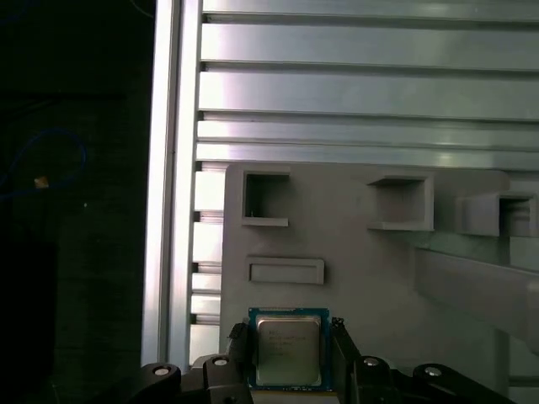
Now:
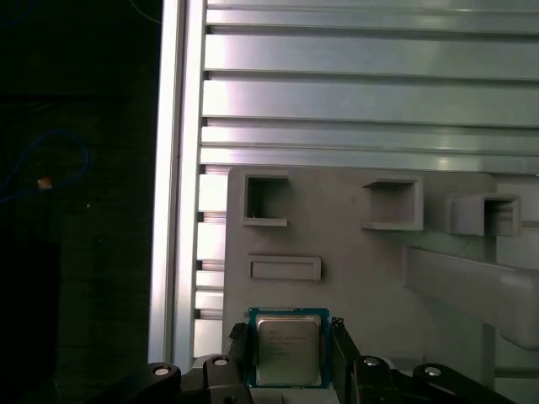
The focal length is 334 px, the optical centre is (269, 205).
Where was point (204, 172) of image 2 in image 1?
[200, 169]
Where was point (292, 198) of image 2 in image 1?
[294, 196]
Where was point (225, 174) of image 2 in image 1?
[222, 171]
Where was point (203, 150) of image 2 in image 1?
[199, 145]
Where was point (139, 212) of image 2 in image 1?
[137, 211]
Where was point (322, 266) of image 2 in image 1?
[326, 269]
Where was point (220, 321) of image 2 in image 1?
[216, 326]
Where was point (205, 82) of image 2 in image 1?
[201, 74]
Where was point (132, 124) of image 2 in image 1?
[130, 122]
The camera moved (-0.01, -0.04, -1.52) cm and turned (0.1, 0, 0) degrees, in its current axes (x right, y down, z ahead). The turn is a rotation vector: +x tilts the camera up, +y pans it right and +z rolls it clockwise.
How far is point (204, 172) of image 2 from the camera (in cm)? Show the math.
Match in image 1: (200, 169)
Lens distortion: small
Corrected for the turn = (200, 169) rotated by (-0.1, 0, 0) degrees = (200, 170)
Parallax in x = 200 − 204 = -4 px, too small to triangulate
Estimated depth ≈ 28.0 cm
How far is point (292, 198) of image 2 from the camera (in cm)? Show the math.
Match in image 1: (294, 196)
Lens distortion: small
Corrected for the turn = (294, 196) rotated by (-0.1, 0, 0) degrees = (294, 197)
Parallax in x = 294 − 292 = 2 px, too small to triangulate
Estimated depth ≈ 27.0 cm
